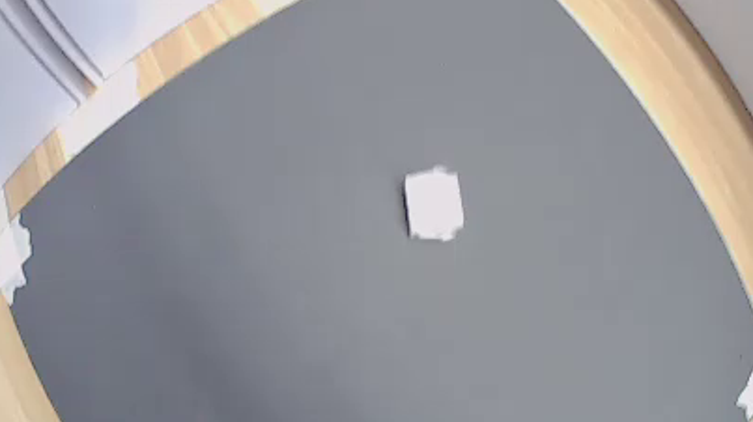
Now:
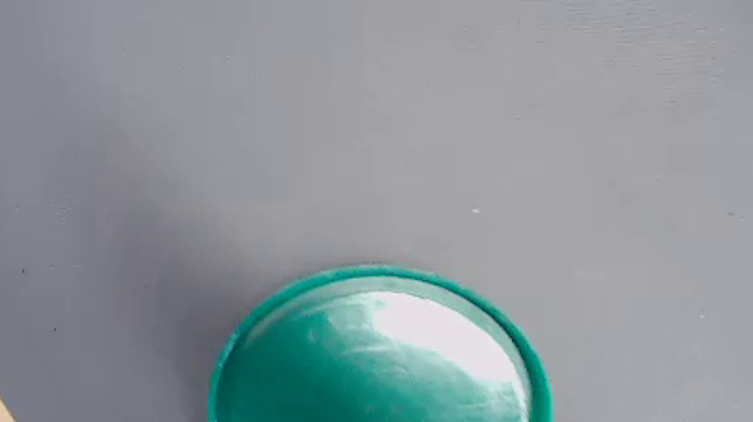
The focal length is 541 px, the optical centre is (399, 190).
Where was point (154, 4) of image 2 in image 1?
[242, 285]
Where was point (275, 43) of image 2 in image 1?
[318, 341]
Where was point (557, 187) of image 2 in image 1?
out of view
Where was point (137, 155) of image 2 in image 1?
[230, 377]
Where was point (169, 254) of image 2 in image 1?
out of view
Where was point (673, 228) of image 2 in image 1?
out of view
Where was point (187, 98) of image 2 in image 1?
[264, 356]
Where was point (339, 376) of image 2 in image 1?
out of view
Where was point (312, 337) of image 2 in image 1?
out of view
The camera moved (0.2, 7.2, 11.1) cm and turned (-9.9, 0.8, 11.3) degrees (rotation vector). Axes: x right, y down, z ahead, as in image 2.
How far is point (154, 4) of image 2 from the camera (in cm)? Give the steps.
In image 1: (242, 285)
Lens distortion: too large to triangulate
Depth by eye ≈ 12.9 cm
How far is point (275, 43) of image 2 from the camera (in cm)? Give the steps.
In image 1: (318, 341)
Lens distortion: too large to triangulate
Depth by eye ≈ 13.0 cm
